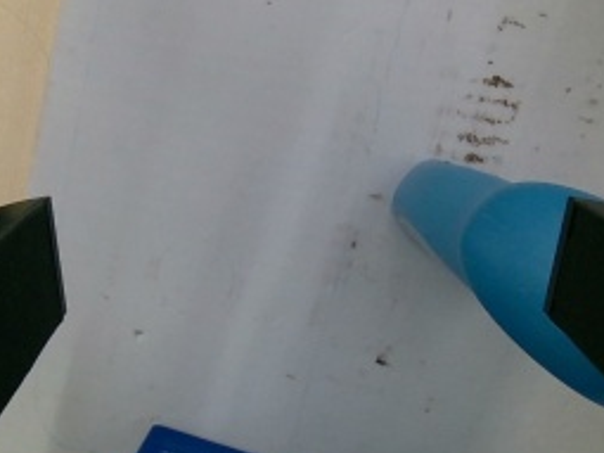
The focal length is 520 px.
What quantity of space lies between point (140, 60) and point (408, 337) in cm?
23.6

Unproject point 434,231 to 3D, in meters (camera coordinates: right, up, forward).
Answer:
(0.054, -0.002, 0.218)

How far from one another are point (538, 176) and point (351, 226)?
112 mm

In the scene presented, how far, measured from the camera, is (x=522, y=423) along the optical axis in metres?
0.34

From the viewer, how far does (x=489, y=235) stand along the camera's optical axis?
166 mm

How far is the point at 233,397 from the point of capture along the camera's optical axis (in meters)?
0.34

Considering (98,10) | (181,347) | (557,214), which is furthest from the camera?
(181,347)

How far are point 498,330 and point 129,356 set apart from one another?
233 millimetres

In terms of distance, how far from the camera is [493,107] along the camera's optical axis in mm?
305

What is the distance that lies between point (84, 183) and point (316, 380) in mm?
192

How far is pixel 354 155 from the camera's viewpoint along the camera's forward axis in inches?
12.20

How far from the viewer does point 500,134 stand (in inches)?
12.10

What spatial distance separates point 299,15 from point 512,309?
8.31 inches

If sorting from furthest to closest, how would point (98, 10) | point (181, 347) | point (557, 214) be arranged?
point (181, 347) > point (98, 10) > point (557, 214)

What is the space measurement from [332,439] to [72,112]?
26.5cm

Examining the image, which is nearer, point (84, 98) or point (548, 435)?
point (84, 98)

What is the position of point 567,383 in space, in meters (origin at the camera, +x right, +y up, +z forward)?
(0.079, -0.046, 0.162)

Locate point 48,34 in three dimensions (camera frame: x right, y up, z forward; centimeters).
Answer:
(-15.6, 11.8, 29.8)

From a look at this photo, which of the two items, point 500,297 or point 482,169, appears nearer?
point 500,297

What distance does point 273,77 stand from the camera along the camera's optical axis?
302 millimetres

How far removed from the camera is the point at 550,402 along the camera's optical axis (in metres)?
0.33

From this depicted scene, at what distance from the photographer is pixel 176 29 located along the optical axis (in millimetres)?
297

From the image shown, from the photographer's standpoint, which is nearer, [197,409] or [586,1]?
[586,1]
